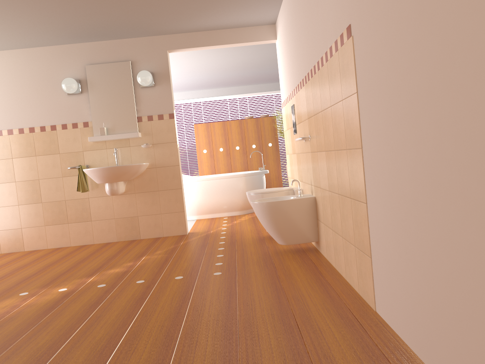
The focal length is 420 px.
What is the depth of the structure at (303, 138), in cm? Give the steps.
Opposite edges: (295, 140), (310, 137)
Physical size ~ 12.9 cm
Size in the image = sqrt((310 - 295)**2 + (140 - 137)**2) = 15 px
Depth = focal length * physical size / size in the image = 420 * 12.9 / 15 = 361.2 cm
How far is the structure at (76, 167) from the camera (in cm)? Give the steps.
Opposite edges: (67, 167), (89, 166)
Physical size ~ 23.4 cm
Size in the image = sqrt((89 - 67)**2 + (167 - 166)**2) = 22 px
Depth = focal length * physical size / size in the image = 420 * 23.4 / 22 = 446.7 cm
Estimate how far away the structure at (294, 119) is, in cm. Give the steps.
Opposite edges: (292, 104), (295, 134)
Physical size ~ 28.5 cm
Size in the image = sqrt((295 - 292)**2 + (134 - 104)**2) = 30 px
Depth = focal length * physical size / size in the image = 420 * 28.5 / 30 = 399.0 cm
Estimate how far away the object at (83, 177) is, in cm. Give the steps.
Opposite edges: (81, 165), (80, 192)
Physical size ~ 29.2 cm
Size in the image = sqrt((81 - 80)**2 + (192 - 165)**2) = 27 px
Depth = focal length * physical size / size in the image = 420 * 29.2 / 27 = 454.2 cm
